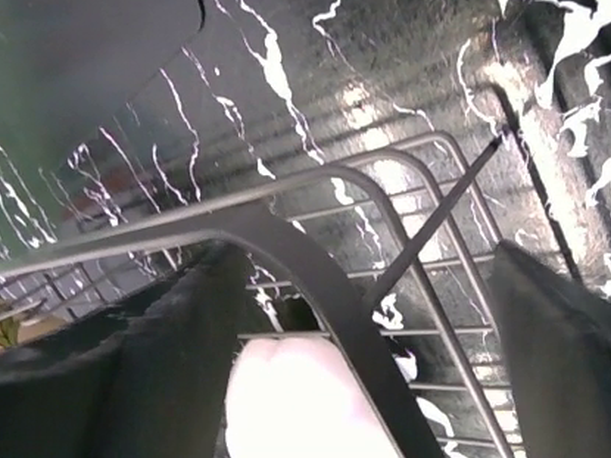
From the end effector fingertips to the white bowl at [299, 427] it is six inches.
